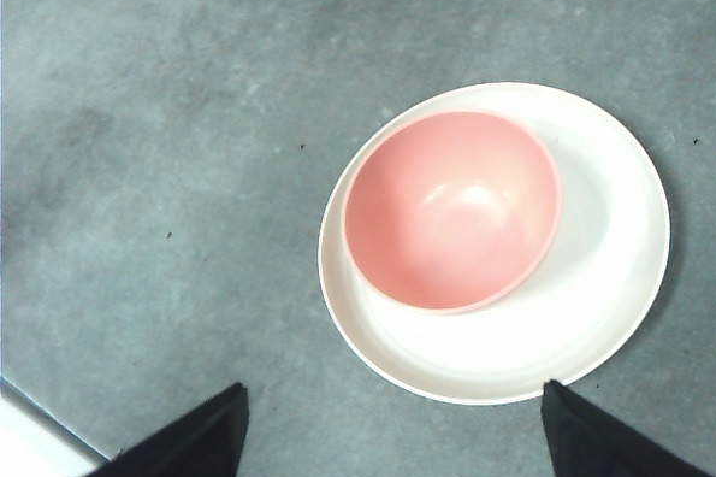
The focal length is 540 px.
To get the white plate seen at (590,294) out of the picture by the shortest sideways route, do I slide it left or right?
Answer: right
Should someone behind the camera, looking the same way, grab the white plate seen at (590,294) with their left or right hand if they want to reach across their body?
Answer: left
